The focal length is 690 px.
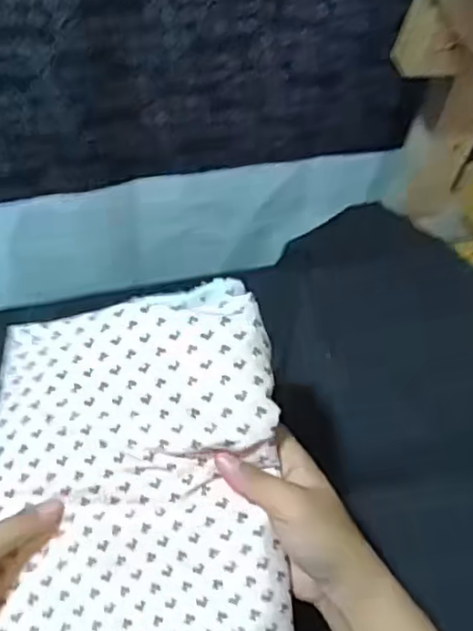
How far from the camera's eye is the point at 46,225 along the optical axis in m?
0.79

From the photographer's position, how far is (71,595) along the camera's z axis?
40.5 cm

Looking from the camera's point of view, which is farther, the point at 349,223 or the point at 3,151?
the point at 349,223

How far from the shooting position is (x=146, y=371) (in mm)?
413

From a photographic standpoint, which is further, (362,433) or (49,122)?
(49,122)

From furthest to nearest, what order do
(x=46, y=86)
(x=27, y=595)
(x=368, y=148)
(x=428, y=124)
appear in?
(x=368, y=148)
(x=428, y=124)
(x=46, y=86)
(x=27, y=595)

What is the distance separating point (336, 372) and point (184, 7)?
0.35m

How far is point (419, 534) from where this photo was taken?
21.64 inches

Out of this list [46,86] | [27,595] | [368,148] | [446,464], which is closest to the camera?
[27,595]

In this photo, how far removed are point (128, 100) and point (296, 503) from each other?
0.46 meters

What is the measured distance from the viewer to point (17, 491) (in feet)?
1.38

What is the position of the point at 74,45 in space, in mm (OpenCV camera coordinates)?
(-148, -240, 635)

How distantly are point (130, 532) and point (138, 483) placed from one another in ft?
0.10

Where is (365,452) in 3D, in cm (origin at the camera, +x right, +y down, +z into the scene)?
(10.7, 11.8, 58.9)

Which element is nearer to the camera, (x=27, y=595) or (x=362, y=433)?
(x=27, y=595)

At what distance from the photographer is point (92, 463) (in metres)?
0.41

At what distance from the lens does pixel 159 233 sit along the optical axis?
846 mm

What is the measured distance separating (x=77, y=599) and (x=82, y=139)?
478mm

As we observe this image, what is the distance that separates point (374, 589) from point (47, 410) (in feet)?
0.74

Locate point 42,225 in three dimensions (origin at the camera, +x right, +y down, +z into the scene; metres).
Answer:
(-0.225, -0.102, 0.788)

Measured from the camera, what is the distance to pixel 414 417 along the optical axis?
24.15 inches

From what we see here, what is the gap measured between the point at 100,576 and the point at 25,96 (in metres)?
0.46

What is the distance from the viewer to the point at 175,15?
0.65m
